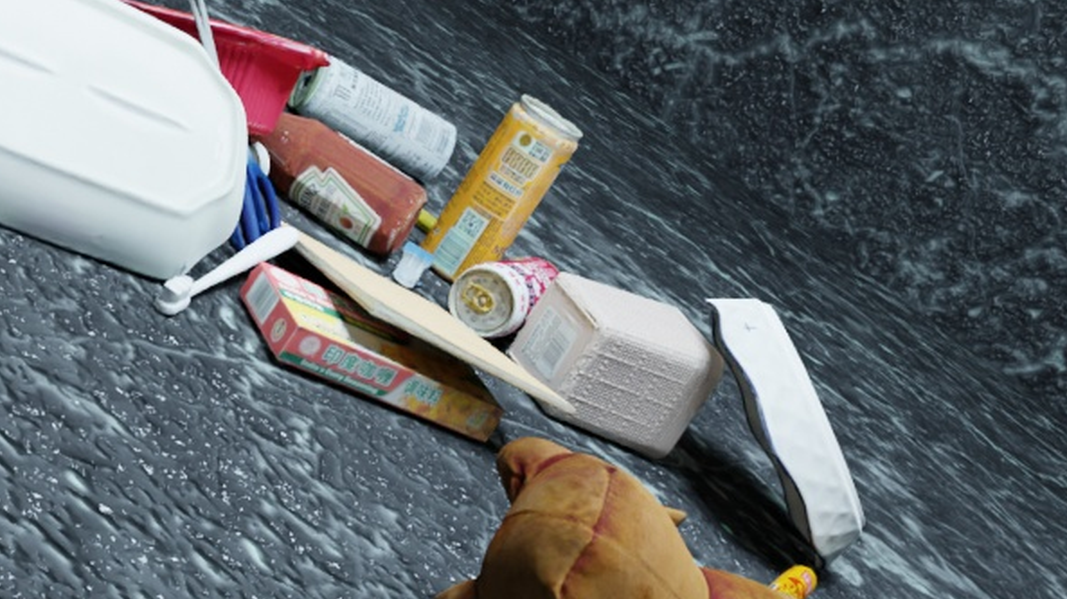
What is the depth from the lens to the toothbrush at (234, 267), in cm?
95.0
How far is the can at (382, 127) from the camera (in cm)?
144.9
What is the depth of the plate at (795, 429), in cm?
116.6
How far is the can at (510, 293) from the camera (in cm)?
120.1
